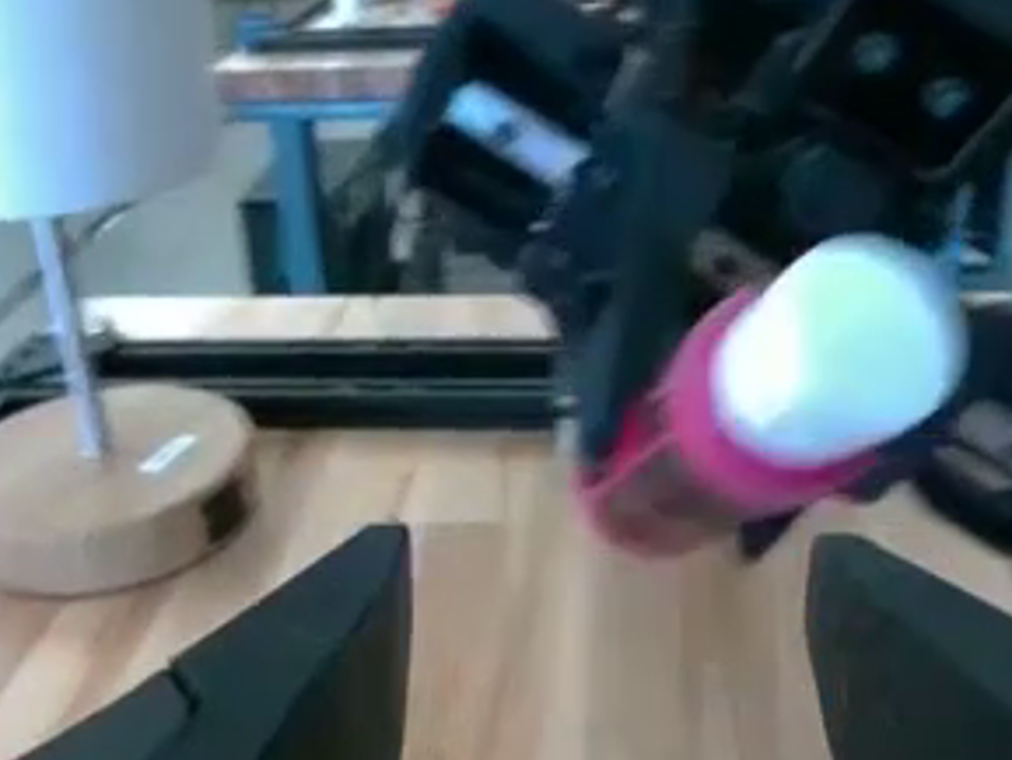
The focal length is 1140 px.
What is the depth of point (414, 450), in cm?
58.8
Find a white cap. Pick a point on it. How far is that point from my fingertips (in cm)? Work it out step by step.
Where the fingertips would meet: at (623, 603), depth ≈ 11.0 cm
White cap: at (842, 355), depth ≈ 15.0 cm
Ahead = object depth − fingertip depth = 15.0 − 11.0 = 4.0 cm
Right of the fingertips ≈ 3.3 cm
Down from the fingertips ≈ -2.6 cm
Distance = √(ahead² + right² + down²) = √(4.0² + 3.3² + (-2.6)²) = 5.8 cm
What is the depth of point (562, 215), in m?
0.261
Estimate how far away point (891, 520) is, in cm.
51.3
